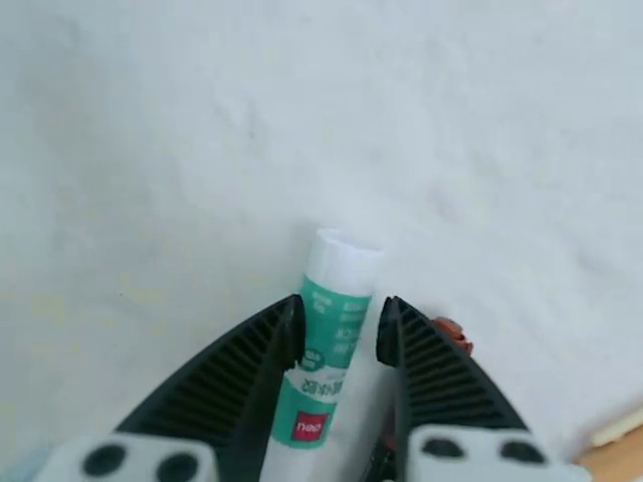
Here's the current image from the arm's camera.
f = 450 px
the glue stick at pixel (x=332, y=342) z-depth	14.5 cm
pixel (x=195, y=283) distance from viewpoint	17.4 cm
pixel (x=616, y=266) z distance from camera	15.1 cm
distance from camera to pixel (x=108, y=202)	17.2 cm
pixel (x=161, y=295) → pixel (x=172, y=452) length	11.2 cm
